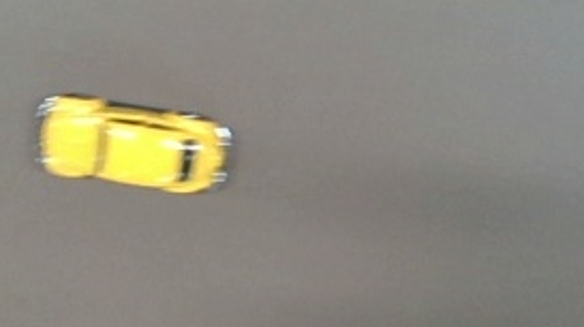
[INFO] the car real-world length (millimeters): 111
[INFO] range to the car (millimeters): 476
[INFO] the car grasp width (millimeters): 47
